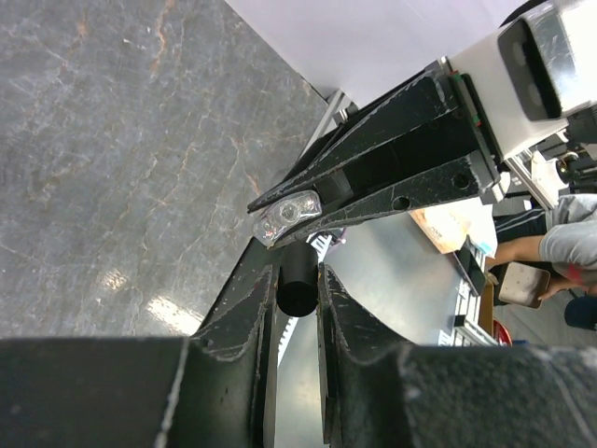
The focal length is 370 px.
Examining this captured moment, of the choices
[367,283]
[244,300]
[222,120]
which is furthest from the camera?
[367,283]

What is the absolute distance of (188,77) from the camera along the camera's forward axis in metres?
0.59

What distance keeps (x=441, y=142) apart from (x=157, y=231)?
0.41 m

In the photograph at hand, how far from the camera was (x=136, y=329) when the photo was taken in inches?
17.59

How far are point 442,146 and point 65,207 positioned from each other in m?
0.44

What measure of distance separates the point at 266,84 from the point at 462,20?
358mm

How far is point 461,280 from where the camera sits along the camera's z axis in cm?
89.3

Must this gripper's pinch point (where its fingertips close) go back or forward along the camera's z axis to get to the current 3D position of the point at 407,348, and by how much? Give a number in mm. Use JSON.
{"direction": "back", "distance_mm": 115}

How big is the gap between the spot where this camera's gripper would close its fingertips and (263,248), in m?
0.44

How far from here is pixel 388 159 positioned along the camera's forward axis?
0.712 feet

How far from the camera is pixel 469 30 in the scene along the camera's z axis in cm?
62.9

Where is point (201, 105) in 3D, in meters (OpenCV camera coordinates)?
(-0.165, -0.194, 0.590)

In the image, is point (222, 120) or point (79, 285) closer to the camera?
point (79, 285)

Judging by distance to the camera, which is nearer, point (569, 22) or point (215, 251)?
point (569, 22)

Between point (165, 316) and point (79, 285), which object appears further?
point (165, 316)

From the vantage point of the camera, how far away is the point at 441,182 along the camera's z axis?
18.5 cm

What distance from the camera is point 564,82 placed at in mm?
136

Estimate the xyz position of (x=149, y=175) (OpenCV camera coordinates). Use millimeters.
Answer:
(-215, -70, 509)

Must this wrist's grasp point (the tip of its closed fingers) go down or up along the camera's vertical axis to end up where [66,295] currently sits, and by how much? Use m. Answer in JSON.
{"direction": "down", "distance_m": 0.061}

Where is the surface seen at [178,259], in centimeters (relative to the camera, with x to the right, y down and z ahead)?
(-17.2, 4.7, 50.1)

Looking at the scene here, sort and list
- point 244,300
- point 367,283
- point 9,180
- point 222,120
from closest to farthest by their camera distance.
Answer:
point 244,300
point 9,180
point 222,120
point 367,283

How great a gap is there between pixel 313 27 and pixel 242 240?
0.44m

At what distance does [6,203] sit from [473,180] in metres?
0.47

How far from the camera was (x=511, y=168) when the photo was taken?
1.30 metres

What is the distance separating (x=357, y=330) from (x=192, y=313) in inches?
17.76

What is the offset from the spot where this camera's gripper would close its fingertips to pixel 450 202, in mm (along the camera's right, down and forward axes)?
(77, -31, 38)

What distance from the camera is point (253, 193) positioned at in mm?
603
